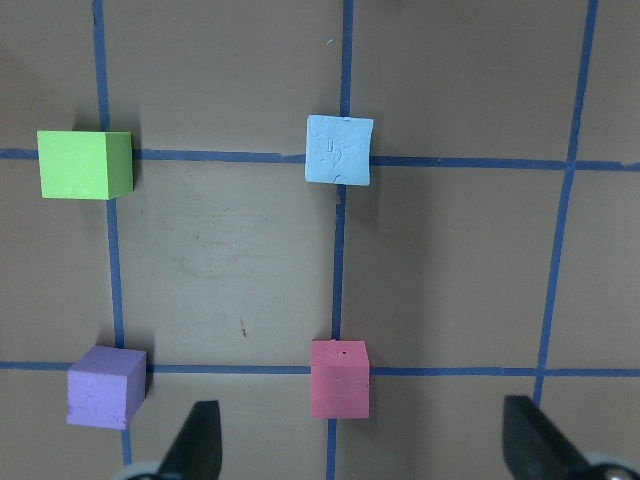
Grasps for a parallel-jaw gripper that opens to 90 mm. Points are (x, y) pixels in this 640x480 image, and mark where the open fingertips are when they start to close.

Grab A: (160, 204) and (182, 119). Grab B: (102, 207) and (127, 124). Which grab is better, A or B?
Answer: B

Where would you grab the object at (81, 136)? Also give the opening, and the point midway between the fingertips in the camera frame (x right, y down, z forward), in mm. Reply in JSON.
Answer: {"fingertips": [[70, 118], [95, 207]], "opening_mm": 86, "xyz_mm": [-230, -75, 446]}

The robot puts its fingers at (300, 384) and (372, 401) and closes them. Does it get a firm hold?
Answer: Yes

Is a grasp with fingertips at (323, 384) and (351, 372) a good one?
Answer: No

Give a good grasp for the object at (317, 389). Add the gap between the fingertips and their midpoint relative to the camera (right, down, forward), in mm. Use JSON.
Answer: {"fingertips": [[301, 377], [375, 376]], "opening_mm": 79, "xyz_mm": [17, 146, 500]}

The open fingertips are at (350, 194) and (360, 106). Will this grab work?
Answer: Yes

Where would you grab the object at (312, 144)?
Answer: [[295, 148], [377, 151]]

